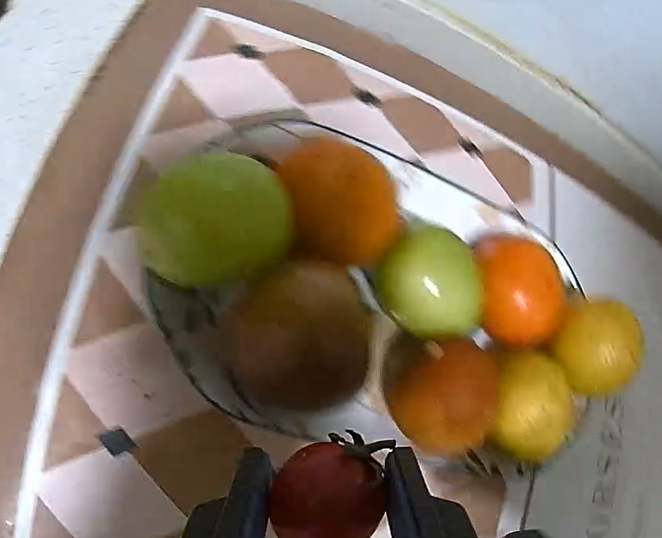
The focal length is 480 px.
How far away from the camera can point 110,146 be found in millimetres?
234

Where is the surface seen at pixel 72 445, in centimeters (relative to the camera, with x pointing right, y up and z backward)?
(-11.9, -7.8, -18.7)

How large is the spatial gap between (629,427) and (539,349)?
0.536 ft

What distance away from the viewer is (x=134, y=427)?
201 millimetres

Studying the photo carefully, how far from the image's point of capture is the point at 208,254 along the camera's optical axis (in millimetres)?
173

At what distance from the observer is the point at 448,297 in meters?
0.22

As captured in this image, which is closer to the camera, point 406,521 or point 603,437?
point 406,521

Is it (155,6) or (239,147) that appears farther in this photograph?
(155,6)

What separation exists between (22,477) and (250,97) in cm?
23.9

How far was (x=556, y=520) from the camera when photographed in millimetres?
274

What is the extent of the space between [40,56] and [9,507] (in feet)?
0.82

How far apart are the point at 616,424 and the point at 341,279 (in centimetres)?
28.2

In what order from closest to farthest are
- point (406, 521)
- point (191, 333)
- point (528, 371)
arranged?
point (406, 521) < point (191, 333) < point (528, 371)

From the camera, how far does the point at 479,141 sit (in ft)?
1.10

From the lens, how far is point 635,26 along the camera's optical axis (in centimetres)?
25.8

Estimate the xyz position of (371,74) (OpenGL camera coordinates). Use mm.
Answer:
(28, 136, -316)

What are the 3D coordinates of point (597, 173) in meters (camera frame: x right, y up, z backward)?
(0.243, 0.095, -0.391)

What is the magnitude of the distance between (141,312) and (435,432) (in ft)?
0.48

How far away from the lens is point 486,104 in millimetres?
351

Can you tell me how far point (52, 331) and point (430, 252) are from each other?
182 mm

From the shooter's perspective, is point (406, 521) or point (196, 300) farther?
point (196, 300)

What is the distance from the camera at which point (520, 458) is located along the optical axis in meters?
0.23

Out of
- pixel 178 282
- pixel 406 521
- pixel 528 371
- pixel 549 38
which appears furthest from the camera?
pixel 549 38
